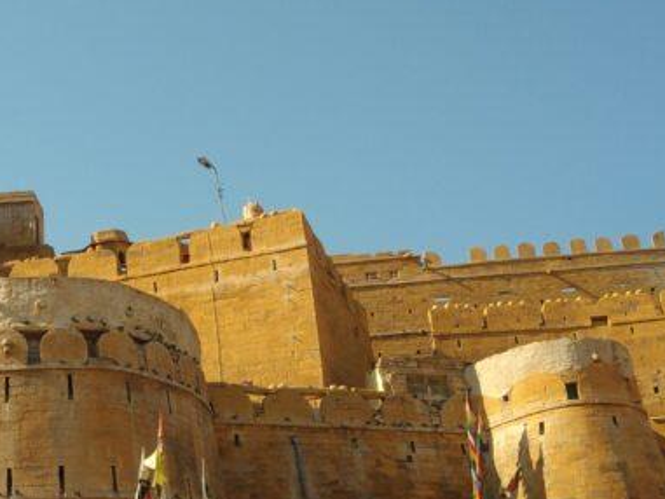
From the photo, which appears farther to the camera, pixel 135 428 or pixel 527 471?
pixel 527 471

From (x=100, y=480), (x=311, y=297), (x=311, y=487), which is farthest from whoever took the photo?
(x=311, y=297)

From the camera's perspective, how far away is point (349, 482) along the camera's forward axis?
2852 cm

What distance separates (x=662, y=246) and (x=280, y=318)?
64.8ft

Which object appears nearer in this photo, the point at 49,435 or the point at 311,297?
the point at 49,435

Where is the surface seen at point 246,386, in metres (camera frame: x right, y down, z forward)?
(-1.68, 2.67, 29.17)

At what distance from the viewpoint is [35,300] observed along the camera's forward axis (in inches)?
969

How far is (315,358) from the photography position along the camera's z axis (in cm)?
3424

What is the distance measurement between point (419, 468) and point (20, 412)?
9.18 m

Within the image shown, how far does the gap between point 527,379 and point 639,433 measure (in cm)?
233

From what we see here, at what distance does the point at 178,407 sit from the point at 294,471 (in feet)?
11.4

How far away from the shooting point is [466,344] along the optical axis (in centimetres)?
4120

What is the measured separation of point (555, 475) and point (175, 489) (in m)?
8.08

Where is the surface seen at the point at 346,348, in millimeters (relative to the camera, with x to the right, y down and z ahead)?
(324, 2428, 37060)

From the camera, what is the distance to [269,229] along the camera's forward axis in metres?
36.4

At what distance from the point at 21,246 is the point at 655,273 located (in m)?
20.6

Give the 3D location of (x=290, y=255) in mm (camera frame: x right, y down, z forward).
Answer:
(-1016, 146, 35843)

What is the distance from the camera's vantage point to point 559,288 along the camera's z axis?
48838 mm

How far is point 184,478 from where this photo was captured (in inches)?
973

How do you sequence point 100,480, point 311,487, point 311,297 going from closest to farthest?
point 100,480
point 311,487
point 311,297

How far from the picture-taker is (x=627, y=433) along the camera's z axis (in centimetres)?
2925

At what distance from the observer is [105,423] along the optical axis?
936 inches

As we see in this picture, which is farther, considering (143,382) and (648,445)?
(648,445)
